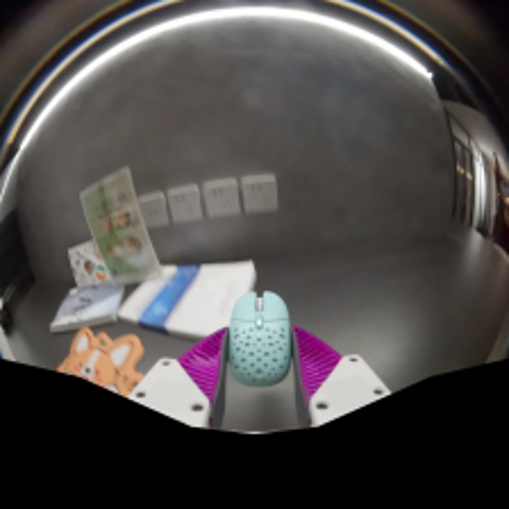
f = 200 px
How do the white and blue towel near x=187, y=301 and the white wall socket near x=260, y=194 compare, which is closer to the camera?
The white and blue towel
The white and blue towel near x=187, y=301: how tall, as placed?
~3.5cm
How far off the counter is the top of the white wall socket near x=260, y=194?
~22.7cm
